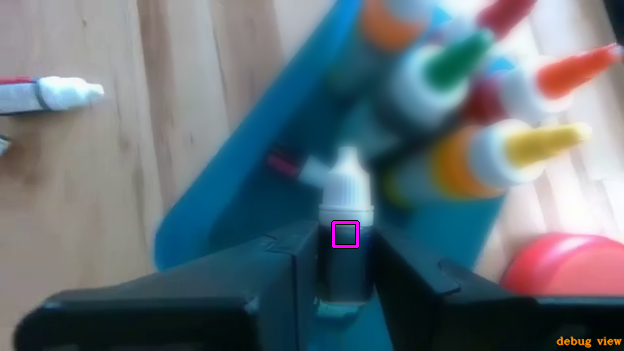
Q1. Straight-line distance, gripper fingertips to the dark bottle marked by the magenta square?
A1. About 0.6 inches

